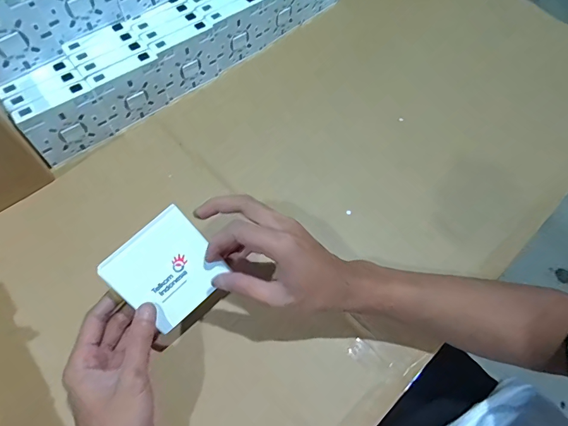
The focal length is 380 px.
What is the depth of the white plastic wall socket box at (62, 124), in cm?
45.4
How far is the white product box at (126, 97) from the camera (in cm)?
48.3
